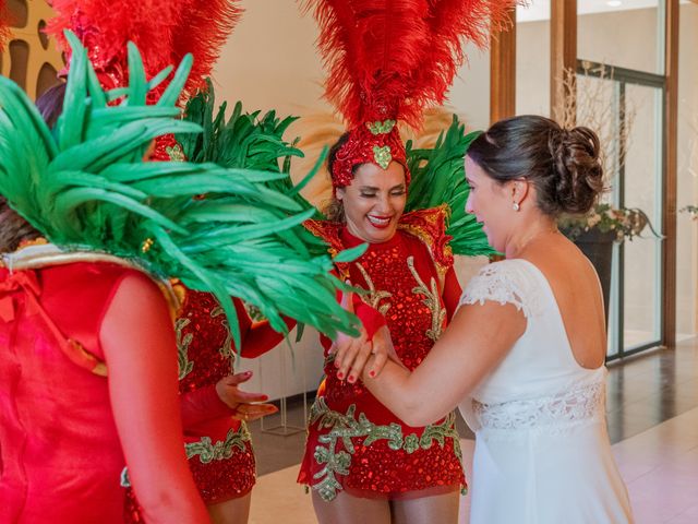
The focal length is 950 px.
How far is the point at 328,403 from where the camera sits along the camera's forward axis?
2496 mm

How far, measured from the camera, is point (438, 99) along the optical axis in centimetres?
273

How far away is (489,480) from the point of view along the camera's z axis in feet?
6.68

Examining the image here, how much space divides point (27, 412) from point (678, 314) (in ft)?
33.4

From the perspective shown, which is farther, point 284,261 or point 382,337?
point 382,337

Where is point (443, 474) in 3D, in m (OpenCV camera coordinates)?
(0.25, 0.55, 2.48)

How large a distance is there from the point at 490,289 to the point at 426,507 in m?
0.81

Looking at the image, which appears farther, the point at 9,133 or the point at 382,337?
the point at 382,337

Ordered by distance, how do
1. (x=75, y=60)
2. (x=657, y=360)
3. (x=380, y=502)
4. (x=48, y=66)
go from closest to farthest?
(x=75, y=60)
(x=380, y=502)
(x=48, y=66)
(x=657, y=360)

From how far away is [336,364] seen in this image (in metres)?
2.00

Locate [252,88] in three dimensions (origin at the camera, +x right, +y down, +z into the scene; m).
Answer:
(-0.63, -1.13, 6.23)

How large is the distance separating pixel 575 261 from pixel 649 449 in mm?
3873

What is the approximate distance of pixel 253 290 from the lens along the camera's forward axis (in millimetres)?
1442

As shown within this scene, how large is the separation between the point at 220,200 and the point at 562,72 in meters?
7.15

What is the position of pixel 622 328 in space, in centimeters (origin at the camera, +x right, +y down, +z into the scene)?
(257, 62, 895)

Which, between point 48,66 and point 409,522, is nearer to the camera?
point 409,522

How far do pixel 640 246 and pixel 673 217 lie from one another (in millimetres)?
648

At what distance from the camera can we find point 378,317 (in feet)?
6.53

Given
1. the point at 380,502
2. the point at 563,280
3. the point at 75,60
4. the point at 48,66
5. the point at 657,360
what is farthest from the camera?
the point at 657,360

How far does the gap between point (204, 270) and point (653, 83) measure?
9044mm

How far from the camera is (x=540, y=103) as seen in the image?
8.26 metres

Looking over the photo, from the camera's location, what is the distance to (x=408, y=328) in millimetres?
2488

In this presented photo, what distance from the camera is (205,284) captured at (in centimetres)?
147
